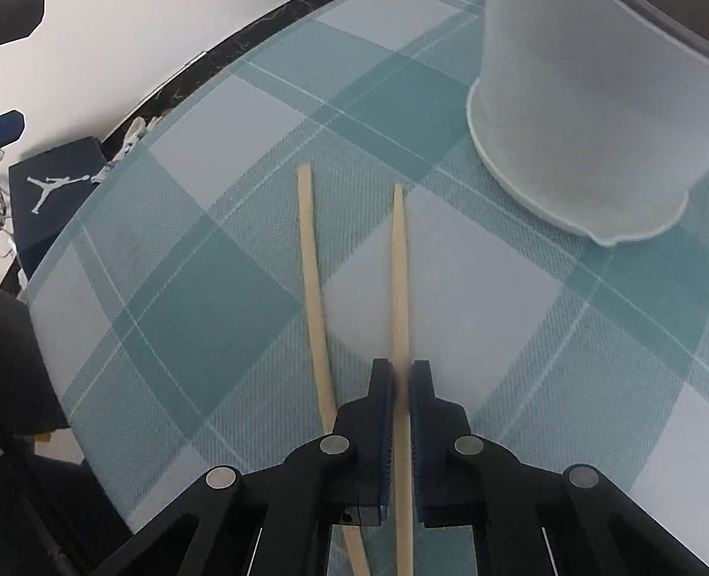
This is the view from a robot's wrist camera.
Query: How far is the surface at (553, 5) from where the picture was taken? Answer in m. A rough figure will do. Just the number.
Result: 0.06
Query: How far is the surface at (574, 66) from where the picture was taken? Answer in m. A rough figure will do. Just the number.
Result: 0.07
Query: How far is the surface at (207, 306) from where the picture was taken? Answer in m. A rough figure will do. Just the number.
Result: 0.15
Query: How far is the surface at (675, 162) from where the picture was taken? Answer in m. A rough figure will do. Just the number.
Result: 0.07
